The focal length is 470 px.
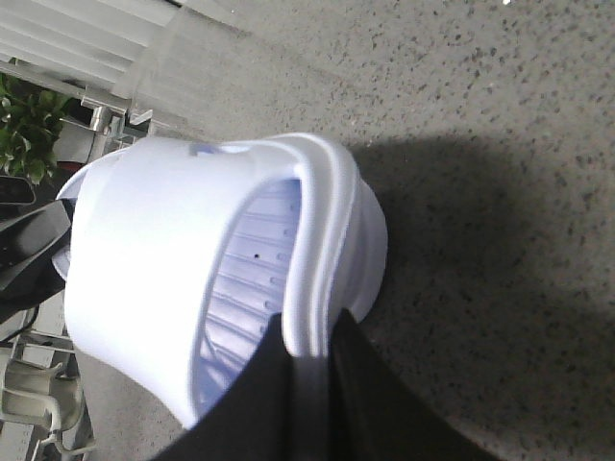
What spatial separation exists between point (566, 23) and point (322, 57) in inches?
6.73

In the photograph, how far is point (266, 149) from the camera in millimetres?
148

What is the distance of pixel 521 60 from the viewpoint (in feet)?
0.561

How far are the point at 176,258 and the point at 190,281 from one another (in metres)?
0.010

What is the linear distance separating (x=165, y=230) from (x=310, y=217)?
0.060 metres

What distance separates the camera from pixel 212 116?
48.6 centimetres

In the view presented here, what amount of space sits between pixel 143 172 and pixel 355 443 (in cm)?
13.1

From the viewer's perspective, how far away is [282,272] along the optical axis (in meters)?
0.184

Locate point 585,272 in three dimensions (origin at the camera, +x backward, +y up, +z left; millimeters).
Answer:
(-134, -15, -77)

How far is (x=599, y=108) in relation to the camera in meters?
0.142

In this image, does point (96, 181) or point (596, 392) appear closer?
point (596, 392)

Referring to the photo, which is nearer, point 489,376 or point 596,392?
point 596,392

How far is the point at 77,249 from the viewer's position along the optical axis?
171mm

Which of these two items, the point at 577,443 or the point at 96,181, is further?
the point at 96,181

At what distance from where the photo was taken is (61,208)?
30.6cm

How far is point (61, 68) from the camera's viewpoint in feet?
4.387

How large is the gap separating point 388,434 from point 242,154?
110 millimetres

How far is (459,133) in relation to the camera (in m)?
0.187

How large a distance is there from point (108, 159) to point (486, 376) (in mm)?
192

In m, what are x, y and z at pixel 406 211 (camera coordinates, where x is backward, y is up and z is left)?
(-0.202, 0.004, -0.041)

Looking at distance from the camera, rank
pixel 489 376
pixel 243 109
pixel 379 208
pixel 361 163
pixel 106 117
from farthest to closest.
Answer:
pixel 106 117 → pixel 243 109 → pixel 361 163 → pixel 379 208 → pixel 489 376

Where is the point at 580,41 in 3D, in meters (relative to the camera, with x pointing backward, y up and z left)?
(-0.153, 0.058, -0.087)

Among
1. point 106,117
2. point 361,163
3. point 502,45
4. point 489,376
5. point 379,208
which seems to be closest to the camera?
point 489,376
